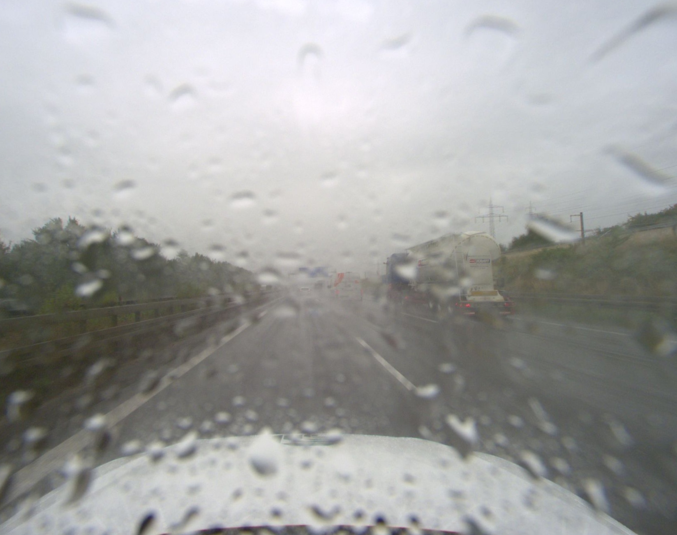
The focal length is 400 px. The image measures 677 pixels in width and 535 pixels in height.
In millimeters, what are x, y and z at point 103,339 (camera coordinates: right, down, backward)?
(-4663, 1401, -7368)

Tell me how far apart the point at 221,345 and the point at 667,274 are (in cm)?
2121

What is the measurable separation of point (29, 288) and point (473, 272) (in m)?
43.8

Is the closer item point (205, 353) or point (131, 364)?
point (131, 364)

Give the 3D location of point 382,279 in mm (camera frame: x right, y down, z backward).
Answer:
(6748, 2016, -65711)

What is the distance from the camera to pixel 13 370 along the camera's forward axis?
494 centimetres

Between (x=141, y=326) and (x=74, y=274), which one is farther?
(x=74, y=274)

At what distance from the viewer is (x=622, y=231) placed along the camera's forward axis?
79.4ft

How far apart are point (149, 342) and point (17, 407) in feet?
17.2

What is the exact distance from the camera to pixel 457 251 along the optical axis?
1748 centimetres

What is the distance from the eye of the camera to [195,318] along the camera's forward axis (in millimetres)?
14461

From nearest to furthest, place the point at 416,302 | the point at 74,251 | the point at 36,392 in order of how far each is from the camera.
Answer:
the point at 36,392
the point at 416,302
the point at 74,251

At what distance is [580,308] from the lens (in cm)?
1945

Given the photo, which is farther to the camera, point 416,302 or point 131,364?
point 416,302

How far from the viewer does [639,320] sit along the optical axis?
15.4m

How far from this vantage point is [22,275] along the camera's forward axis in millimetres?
38035

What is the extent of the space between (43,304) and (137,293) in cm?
665

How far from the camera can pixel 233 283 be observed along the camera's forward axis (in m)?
24.7

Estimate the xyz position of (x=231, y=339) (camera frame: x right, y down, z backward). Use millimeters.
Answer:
(-3237, 2102, -11491)

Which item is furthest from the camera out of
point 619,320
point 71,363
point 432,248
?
point 432,248

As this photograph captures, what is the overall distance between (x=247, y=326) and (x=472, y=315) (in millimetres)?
8970

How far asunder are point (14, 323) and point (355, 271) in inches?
924

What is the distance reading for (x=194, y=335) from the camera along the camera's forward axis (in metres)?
12.5
